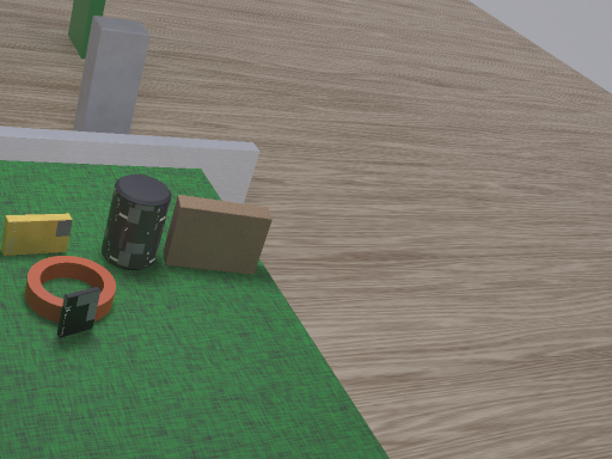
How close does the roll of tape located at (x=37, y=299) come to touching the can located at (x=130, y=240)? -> 3.9 centimetres
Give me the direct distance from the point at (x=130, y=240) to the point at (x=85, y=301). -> 14.5 centimetres
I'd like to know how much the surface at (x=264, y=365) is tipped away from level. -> 0°
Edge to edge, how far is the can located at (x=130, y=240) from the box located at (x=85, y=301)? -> 12.6 centimetres
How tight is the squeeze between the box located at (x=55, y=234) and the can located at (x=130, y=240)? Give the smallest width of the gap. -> 4.5 centimetres
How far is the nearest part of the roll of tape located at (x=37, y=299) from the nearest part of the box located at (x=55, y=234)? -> 3.8 centimetres
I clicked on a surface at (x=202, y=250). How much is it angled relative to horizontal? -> 90°
